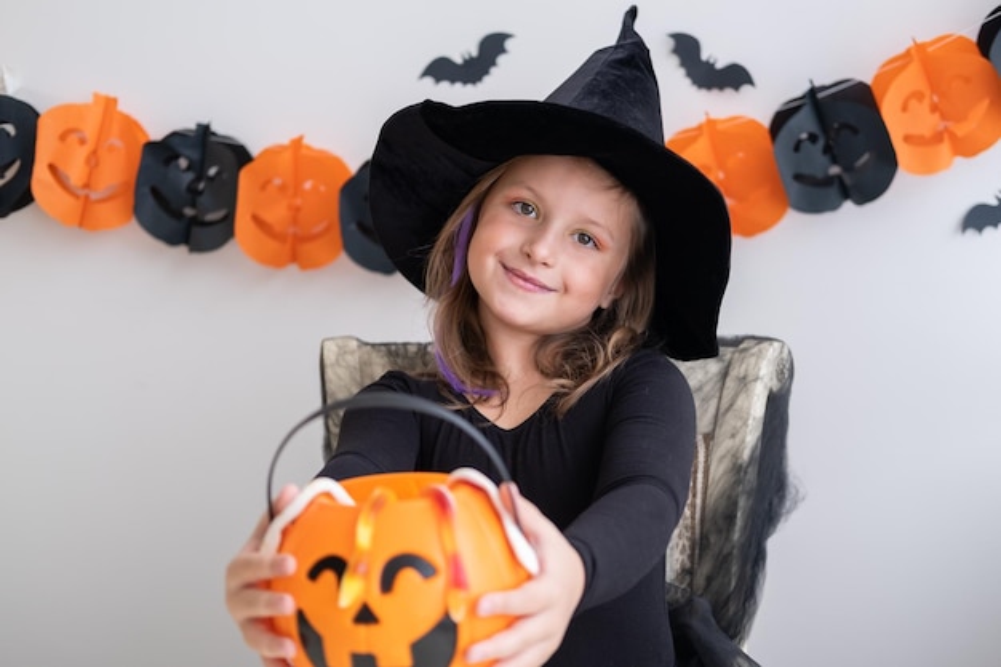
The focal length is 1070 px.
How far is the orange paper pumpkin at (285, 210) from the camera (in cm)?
163.3
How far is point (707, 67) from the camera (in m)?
1.564
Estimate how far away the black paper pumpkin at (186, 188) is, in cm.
165.1
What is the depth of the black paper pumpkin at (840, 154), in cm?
149.7
